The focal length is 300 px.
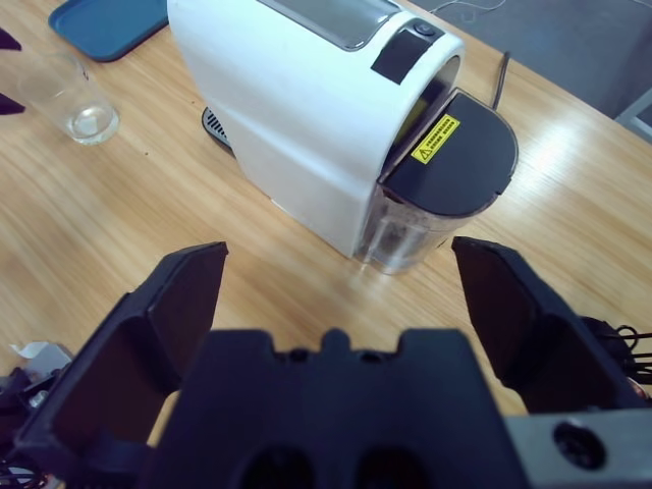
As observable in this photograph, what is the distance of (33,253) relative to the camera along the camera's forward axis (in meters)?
0.347

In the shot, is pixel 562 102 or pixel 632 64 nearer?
pixel 562 102

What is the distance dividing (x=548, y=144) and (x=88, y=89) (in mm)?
604

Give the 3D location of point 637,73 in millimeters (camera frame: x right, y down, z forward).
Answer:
(1555, -952, 1467)

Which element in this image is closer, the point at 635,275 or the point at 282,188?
the point at 282,188

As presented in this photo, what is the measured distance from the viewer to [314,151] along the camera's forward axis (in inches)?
8.65

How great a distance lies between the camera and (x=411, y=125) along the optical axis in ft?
0.697

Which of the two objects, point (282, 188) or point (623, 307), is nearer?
point (282, 188)

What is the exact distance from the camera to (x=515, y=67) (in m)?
0.456

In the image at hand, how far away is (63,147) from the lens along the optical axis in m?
0.390

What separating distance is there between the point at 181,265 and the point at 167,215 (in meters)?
0.324

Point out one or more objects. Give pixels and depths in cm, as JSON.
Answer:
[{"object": "machine", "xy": [306, 112], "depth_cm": 19.8}, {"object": "tank", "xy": [438, 172], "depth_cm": 20.4}]

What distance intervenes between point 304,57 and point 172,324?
0.170 meters

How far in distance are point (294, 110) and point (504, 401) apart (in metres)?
0.332

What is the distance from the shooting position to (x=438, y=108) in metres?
0.218

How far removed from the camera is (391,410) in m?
0.046

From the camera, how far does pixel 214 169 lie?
38.7 cm

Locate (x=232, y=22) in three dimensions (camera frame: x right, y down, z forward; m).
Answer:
(-0.065, -0.151, 0.192)
